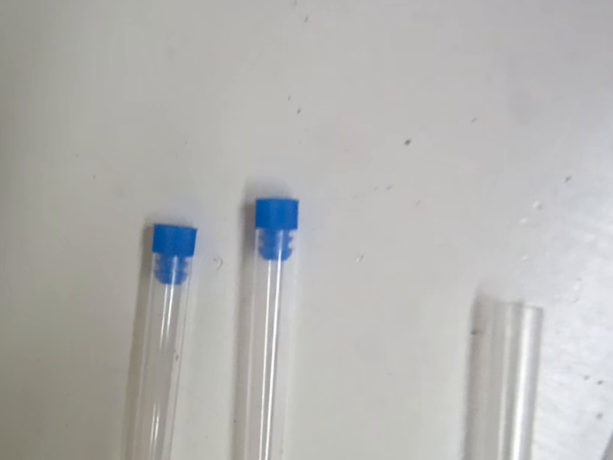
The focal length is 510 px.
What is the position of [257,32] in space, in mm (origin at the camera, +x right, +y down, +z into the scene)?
(-20, -68, 192)

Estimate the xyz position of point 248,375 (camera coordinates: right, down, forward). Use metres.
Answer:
(-0.023, 0.051, 0.187)

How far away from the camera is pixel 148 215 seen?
0.189 meters

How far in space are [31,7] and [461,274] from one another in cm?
19.0

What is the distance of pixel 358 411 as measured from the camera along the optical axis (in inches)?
7.32

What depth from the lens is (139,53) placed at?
7.57 inches

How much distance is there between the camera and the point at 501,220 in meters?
0.189

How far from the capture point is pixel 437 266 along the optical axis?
0.617ft

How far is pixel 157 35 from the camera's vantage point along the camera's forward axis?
19.3cm

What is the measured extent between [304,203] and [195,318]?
0.058 meters

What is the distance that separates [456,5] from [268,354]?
134 millimetres

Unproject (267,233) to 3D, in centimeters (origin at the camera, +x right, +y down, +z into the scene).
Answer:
(-1.5, 0.2, 18.4)

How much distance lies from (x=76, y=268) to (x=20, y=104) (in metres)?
0.066

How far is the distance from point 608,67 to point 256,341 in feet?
0.490

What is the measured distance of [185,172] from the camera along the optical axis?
190 millimetres

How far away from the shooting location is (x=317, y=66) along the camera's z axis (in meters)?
0.191

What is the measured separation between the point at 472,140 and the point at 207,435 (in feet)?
0.456

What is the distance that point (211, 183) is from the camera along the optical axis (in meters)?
0.190
